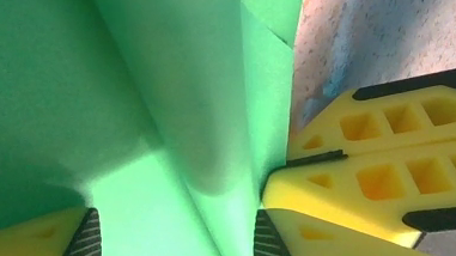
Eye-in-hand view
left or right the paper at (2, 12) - Left
